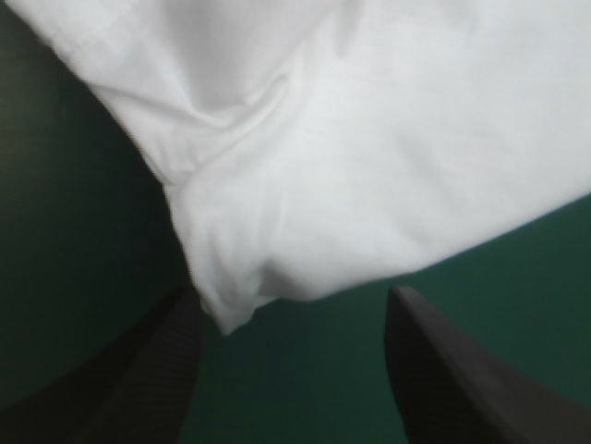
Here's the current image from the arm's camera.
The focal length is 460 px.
Prompt: Could you work out the distance between the point at (319, 143) and the point at (501, 390)?
A. 12.5 cm B. 19.2 cm C. 8.2 cm D. 5.3 cm
Response: C

Prompt: Tell me the distance from the viewpoint to the point at (501, 390).
A. 1.9 cm B. 14.1 cm C. 7.2 cm D. 3.7 cm
Response: C

Prompt: I'm trying to figure out if the point at (15, 318) or the point at (44, 397) is closer to the camera. Which?
A. the point at (44, 397) B. the point at (15, 318)
Response: A

Prompt: How far is it from the point at (19, 414) over to the point at (44, 397)? Give it in cm.
Response: 0.5 cm

Prompt: checking depth order, the point at (19, 414) or the point at (463, 241) nearer the camera?
A. the point at (19, 414) B. the point at (463, 241)
Response: A

